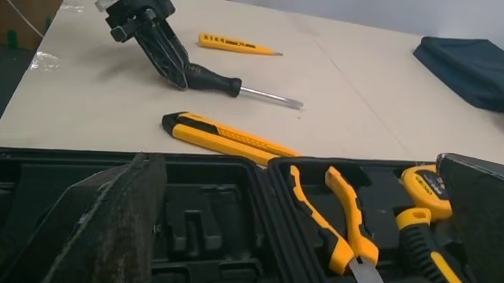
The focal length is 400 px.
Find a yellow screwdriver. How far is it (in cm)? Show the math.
Location: (209, 40)
Opposite edges: (199, 39), (272, 50)
Apparent size = √((272 - 199)² + (50 - 39)²) = 74 px
Real size ≈ 10.6 cm
Depth = focal length · real size / apparent size = 400 · 10.6 / 74 = 57.3 cm
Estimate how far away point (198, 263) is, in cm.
23.1
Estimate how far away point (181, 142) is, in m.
0.344
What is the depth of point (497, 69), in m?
0.672
